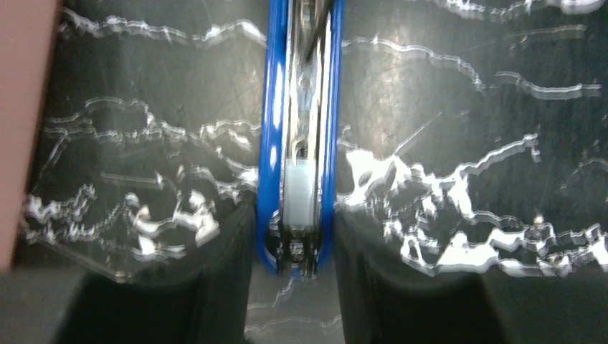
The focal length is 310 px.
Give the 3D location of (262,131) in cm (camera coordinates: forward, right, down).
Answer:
(13.5, -1.5, -1.9)

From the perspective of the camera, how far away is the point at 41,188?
0.474 ft

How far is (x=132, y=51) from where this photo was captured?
140mm

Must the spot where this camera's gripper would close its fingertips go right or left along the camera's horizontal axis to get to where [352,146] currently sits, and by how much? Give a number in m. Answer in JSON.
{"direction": "right", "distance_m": 0.028}

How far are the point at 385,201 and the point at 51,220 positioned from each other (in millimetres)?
162

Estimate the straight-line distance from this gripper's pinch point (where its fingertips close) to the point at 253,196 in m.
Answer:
0.021

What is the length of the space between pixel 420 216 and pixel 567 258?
85 millimetres

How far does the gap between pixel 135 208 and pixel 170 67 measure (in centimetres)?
6.8

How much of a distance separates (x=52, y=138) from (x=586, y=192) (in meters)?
0.265

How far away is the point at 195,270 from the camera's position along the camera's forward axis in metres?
0.073

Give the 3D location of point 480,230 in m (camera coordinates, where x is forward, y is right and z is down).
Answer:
(0.158, 0.093, 0.028)

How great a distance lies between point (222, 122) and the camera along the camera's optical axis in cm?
14.5

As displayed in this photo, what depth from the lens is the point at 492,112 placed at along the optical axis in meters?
0.151

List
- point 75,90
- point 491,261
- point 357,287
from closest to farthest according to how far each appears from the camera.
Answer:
point 357,287, point 75,90, point 491,261

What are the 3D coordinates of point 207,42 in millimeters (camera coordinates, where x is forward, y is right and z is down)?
(141, -41, -60)

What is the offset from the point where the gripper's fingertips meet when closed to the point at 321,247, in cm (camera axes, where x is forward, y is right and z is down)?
(-1.3, 1.3, 1.4)

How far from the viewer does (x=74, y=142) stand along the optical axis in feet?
0.469

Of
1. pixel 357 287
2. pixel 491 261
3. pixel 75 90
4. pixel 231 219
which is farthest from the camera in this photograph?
pixel 491 261

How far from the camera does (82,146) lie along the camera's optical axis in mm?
143

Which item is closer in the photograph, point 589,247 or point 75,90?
point 75,90

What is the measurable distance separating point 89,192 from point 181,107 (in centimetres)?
6.0

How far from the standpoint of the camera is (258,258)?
0.153 m

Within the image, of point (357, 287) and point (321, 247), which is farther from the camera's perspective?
point (321, 247)

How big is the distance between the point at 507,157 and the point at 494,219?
0.032 meters

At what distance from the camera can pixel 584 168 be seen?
0.157 m

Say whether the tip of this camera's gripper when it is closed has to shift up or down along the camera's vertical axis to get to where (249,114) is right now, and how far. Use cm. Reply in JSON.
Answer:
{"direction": "up", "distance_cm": 4.6}
